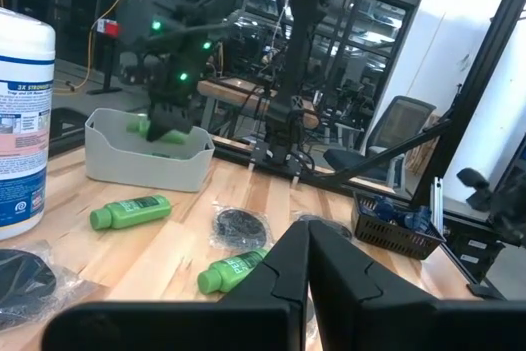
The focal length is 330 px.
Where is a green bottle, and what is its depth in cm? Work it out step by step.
Pixel: (123, 214)
Edges: (90, 220), (171, 206)
Span in the image = sqrt((171 - 90)**2 + (220 - 206)**2) = 82 px
Actual span ~ 10.1 cm
Distance from the camera = focal length * actual span / span in the image = 330 * 10.1 / 82 = 40.6 cm
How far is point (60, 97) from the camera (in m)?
3.330
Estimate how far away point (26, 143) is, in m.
0.305
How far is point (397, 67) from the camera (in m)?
3.561
